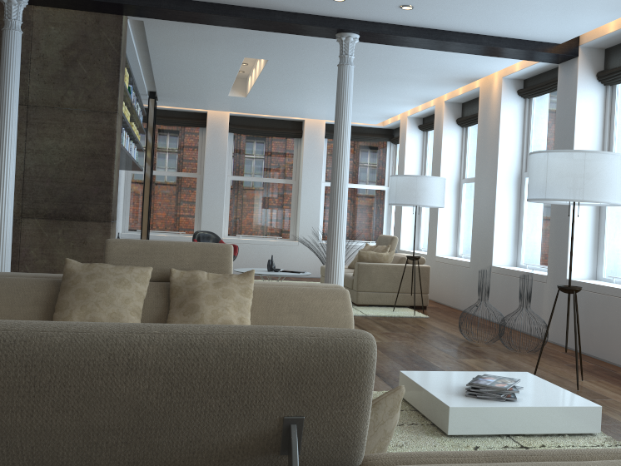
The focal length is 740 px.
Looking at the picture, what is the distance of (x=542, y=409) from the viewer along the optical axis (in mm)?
3969

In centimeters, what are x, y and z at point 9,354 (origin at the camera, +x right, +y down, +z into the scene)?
(-47, 19, 117)

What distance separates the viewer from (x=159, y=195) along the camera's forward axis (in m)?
13.9

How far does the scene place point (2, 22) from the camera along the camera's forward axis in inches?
262

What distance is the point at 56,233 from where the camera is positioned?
6.80m

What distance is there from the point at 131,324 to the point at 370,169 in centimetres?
1355

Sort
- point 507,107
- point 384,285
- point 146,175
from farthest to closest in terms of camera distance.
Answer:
point 146,175, point 384,285, point 507,107

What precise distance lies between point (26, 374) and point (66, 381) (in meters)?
0.06

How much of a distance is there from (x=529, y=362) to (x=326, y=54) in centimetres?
410

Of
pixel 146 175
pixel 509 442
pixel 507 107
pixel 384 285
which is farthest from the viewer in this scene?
pixel 146 175

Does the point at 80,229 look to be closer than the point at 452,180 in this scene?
Yes

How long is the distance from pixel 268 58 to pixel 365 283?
312cm

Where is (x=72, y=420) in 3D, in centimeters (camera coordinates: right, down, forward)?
(-38, 30, 121)

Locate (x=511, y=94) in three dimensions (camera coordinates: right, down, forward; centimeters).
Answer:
(248, -171, 898)

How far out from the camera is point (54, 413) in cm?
120

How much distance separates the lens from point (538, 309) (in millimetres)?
7777

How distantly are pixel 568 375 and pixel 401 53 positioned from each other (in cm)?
396

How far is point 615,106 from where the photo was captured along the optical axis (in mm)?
7136

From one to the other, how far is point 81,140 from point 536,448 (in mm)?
4857

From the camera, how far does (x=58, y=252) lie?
6805 mm

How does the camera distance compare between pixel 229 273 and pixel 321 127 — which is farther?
pixel 321 127

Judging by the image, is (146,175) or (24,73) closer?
(24,73)

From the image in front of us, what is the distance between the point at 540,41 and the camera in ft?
23.3
